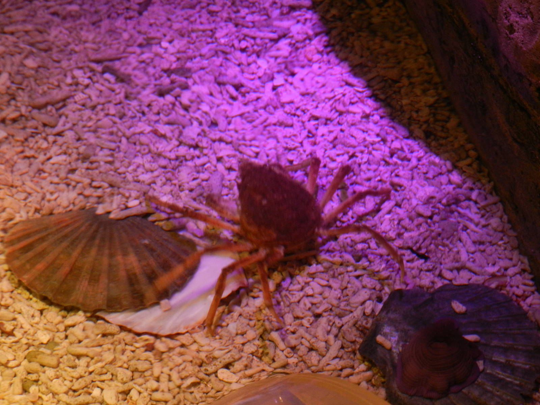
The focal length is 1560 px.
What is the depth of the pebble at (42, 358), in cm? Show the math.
Opposite edges: (26, 354), (59, 362)
Real size: about 2.2 cm
Apparent size = sqrt((59 - 26)^2 + (362 - 354)^2) = 34 px
Distance from the camera = focal length * real size / apparent size = 1560 * 2.2 / 34 = 100.9 cm
